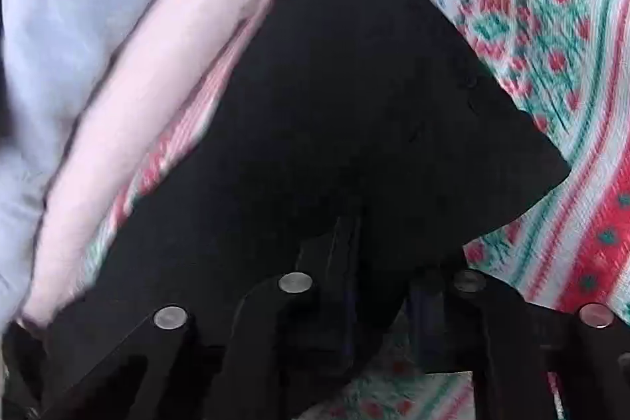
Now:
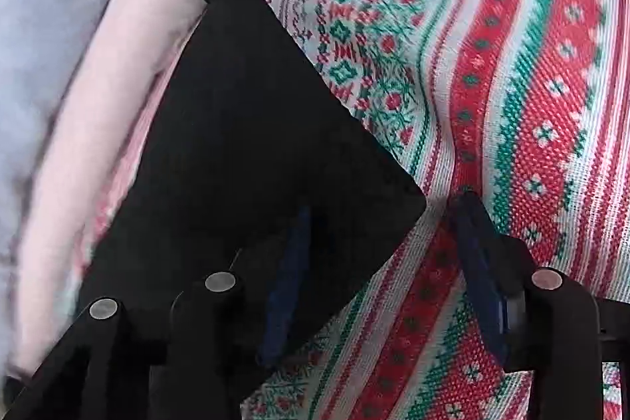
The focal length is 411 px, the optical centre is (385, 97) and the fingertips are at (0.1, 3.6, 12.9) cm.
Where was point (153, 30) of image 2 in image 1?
out of view
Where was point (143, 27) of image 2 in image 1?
out of view
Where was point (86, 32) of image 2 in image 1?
out of view
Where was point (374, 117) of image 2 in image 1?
[533, 78]
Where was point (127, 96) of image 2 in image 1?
[207, 37]
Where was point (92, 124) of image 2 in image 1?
[162, 62]
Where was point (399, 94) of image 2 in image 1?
[563, 52]
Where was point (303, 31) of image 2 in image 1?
out of view
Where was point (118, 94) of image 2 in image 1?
[198, 31]
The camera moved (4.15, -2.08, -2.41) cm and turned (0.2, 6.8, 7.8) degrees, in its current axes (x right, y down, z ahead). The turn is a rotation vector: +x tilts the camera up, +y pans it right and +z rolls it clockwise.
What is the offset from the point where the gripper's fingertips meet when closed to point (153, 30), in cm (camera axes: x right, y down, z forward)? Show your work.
In image 1: out of view, so can't triangulate
Depth by eye ≈ 25.1 cm
Right of the camera ≈ -16.2 cm
Down from the camera ≈ -4.7 cm
From the fingertips = (right, down, depth) − fingertips = (-16.2, -4.7, 25.1) − (0.1, 3.6, 12.9) = (-16.3, -8.3, 12.2) cm
Between the fingers? no
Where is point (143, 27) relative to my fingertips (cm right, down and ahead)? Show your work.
In image 1: out of view, so can't triangulate
Depth by eye ≈ 24.7 cm
Right of the camera ≈ -16.9 cm
Down from the camera ≈ -4.9 cm
From the fingertips = (right, down, depth) − fingertips = (-16.9, -4.9, 24.7) − (0.1, 3.6, 12.9) = (-17.0, -8.5, 11.8) cm
Between the fingers? no
